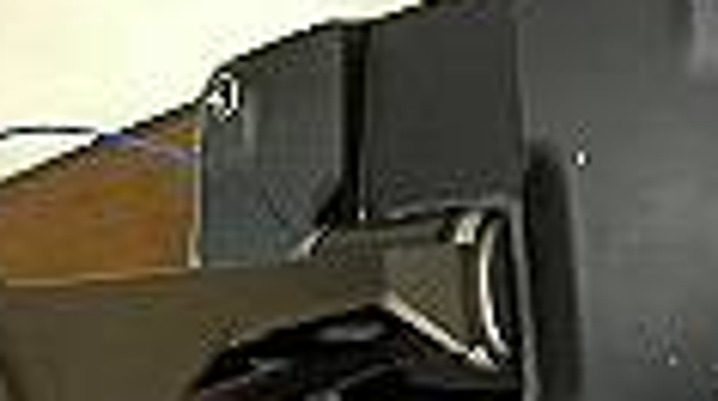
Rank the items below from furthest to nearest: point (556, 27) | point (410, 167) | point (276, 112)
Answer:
point (276, 112) → point (410, 167) → point (556, 27)

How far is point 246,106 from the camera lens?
26.41 inches

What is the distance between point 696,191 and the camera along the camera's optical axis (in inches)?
14.84

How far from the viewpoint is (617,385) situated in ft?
1.255

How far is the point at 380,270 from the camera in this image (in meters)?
0.321

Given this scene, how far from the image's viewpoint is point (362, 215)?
57.9 centimetres

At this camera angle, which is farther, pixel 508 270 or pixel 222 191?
pixel 222 191

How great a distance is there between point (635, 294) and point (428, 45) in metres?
0.331

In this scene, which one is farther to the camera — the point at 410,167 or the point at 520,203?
the point at 410,167

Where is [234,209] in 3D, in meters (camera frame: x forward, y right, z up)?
(0.661, -0.143, -0.011)

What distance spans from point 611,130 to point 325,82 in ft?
1.012

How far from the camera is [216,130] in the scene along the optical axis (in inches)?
27.47

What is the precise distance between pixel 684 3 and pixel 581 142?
0.421 ft

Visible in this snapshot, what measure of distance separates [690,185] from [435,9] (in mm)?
325

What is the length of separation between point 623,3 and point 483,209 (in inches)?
7.99

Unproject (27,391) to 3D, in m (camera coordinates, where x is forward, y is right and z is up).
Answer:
(0.140, -0.079, -0.046)

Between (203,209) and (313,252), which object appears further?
(203,209)

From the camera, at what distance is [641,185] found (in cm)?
39.7

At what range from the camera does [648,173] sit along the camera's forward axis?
0.396 meters

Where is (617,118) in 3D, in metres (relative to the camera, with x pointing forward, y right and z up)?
(0.414, 0.202, 0.065)

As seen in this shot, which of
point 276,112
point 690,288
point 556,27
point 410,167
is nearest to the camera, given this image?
point 690,288

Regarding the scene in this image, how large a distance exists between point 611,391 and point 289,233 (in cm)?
33.7

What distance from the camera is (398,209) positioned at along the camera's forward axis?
0.556m
